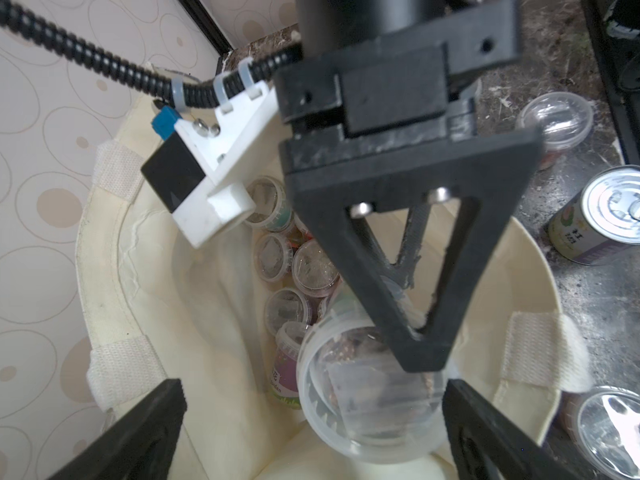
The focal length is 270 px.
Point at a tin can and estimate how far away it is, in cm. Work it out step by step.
Pixel: (596, 219)
Edge pixels: (604, 171), (631, 246)
Span in the image = √((631 - 604)² + (246 - 171)²) = 80 px
Actual span ≈ 7.1 cm
Distance from the camera = focal length × actual span / span in the image = 270 × 7.1 / 80 = 24.0 cm
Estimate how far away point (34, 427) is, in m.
0.38
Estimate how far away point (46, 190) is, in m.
0.41
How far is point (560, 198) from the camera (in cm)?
34.0
